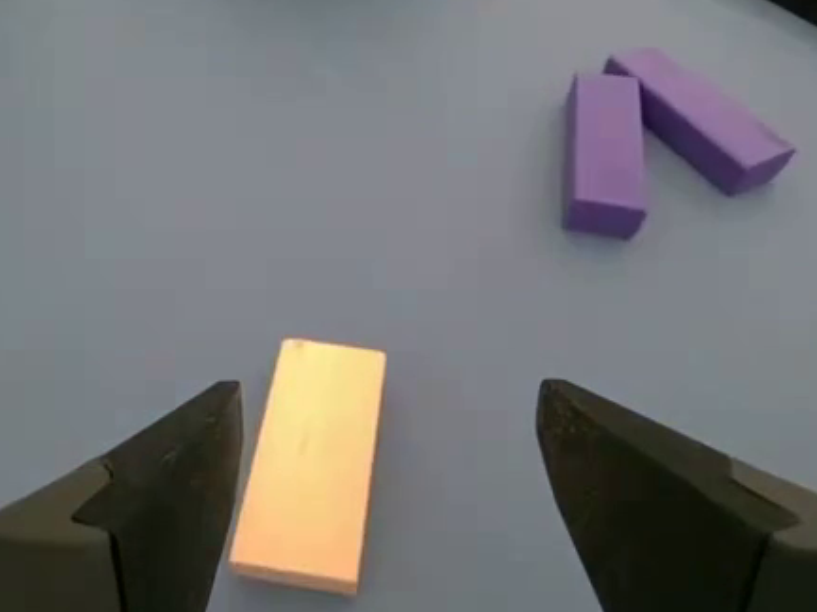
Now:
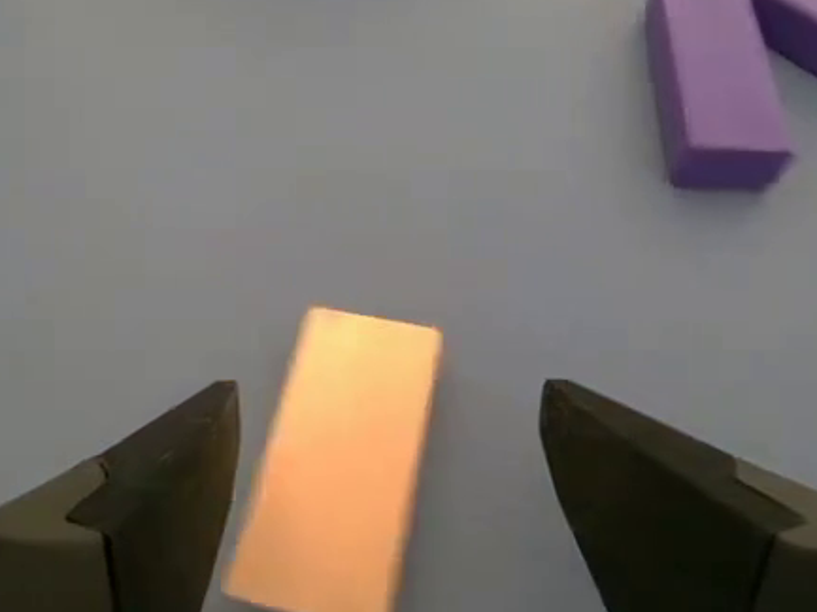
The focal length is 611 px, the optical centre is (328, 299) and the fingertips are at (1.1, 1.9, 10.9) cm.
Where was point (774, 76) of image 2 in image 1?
[645, 155]
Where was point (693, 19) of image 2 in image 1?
[595, 107]
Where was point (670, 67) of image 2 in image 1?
[573, 141]
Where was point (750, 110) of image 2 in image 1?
[622, 177]
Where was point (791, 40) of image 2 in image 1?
[669, 132]
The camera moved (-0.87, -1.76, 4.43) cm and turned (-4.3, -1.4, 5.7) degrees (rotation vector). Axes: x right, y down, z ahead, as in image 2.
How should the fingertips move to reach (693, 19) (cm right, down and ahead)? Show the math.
Same point in image 1: (595, 107)
Lens distortion: small
With the camera's turn undone = (595, 107) rotated by (4.3, 1.4, -5.7) degrees = (597, 25)
Parallax in x = 597 - 693 = -96 px
Pixels from centre = 597 - 328 = 269 px
Depth = (focal length * move right - pixels from centre * move ahead) / parallax = (611 * (-0.87) - 269 * 4.43) / (-96) = (-531.57 - 1191.67) / (-96) = -1723.24 / (-96) = 18.0 cm
Right of the camera = (x - centre x) * depth / focal length = (693 - 328) * 18.0 / 611 = 10.8 cm
Down from the camera = (y - centre y) * depth / focal length = (19 - 299) * 18.0 / 611 = -8.2 cm
Offset = (right, down, depth) - fingertips = (10.8, -8.2, 18.0) - (1.1, 1.9, 10.9) = (9.7, -10.1, 7.1) cm
Would closing now pinch that exact spot? no
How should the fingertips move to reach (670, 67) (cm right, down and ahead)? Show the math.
Same point in image 1: (573, 141)
Lens distortion: small
With the camera's turn undone = (573, 141) rotated by (4.3, 1.4, -5.7) degrees = (577, 64)
Parallax in x = 577 - 670 = -93 px
Pixels from centre = 577 - 328 = 249 px
Depth = (focal length * move right - pixels from centre * move ahead) / parallax = (611 * (-0.87) - 249 * 4.43) / (-93) = (-531.57 - 1103.07) / (-93) = -1634.64 / (-93) = 17.6 cm
Right of the camera = (x - centre x) * depth / focal length = (670 - 328) * 17.6 / 611 = 9.9 cm
Down from the camera = (y - centre y) * depth / focal length = (67 - 299) * 17.6 / 611 = -6.7 cm
Offset = (right, down, depth) - fingertips = (9.9, -6.7, 17.6) - (1.1, 1.9, 10.9) = (8.8, -8.6, 6.7) cm
Would closing now pinch that exact spot? no
